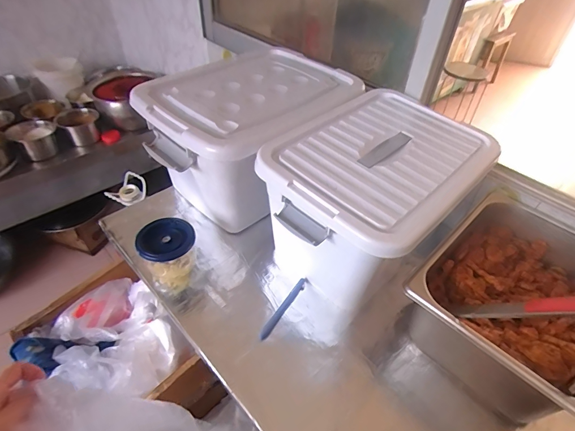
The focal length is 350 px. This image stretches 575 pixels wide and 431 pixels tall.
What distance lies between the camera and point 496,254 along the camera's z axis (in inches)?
23.73

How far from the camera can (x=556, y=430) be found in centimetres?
49.8

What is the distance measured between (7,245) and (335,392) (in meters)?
1.81

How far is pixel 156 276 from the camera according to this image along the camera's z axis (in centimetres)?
65.4

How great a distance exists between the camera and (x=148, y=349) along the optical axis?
27.46 inches

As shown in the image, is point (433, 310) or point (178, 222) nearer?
point (433, 310)

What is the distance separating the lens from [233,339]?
0.57m

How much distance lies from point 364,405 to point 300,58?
74.3 cm

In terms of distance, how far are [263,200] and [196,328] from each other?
264 millimetres

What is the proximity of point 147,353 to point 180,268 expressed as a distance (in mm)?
193

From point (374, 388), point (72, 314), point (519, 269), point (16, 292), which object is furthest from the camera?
point (16, 292)

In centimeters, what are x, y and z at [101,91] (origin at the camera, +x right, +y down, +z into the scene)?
(-78.5, -52.0, 146.7)

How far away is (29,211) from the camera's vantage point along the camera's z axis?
1286 millimetres

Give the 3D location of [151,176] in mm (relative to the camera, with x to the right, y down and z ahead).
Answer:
(-598, -171, 1539)

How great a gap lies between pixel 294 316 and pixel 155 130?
43.7 centimetres

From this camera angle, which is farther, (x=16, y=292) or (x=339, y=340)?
(x=16, y=292)

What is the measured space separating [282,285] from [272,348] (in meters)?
0.12

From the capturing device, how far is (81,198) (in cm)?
138.6

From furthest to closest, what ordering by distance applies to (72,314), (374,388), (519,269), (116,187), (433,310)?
(116,187)
(72,314)
(519,269)
(374,388)
(433,310)

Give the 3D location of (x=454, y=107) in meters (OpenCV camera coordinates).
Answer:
(1.141, -0.736, 2.380)

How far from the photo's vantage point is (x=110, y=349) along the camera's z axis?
0.66 m

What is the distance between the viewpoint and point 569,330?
0.50 metres

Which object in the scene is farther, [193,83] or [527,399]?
[193,83]
